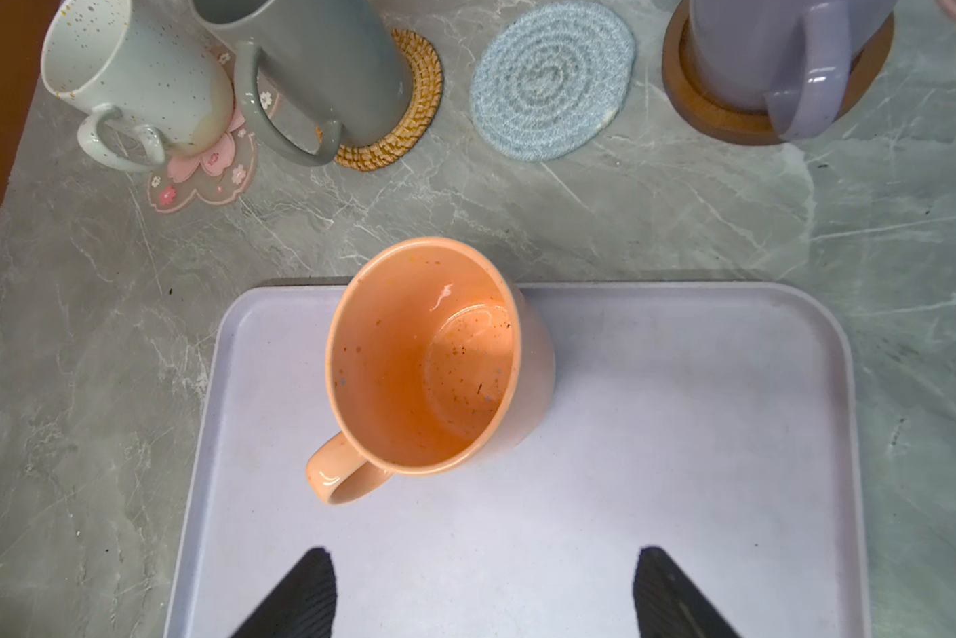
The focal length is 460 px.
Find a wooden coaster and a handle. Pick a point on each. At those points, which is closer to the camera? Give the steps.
Wooden coaster: at (731, 125), depth: about 24.8 cm
Handle: at (346, 476), depth: about 19.5 cm
Depths: 19.5 < 24.8
Answer: handle
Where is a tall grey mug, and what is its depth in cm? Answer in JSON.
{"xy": [279, 1], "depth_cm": 22.5}
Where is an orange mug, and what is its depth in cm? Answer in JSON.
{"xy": [437, 343], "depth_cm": 27.4}
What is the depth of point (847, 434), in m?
0.200
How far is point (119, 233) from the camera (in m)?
0.415
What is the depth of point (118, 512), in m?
0.350
